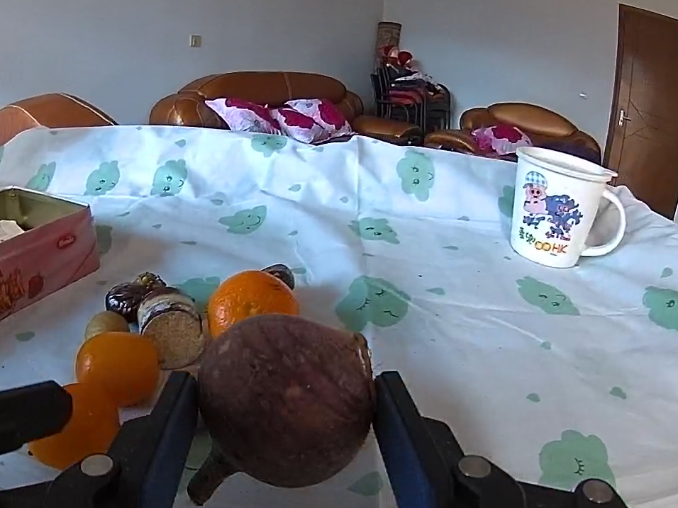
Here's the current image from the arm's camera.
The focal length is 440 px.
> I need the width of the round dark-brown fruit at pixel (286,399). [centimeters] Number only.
4.4
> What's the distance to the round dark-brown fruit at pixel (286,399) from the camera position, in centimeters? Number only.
9.8
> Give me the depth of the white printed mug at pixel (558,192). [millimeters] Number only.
319
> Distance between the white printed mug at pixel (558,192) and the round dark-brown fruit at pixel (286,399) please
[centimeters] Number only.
34.0
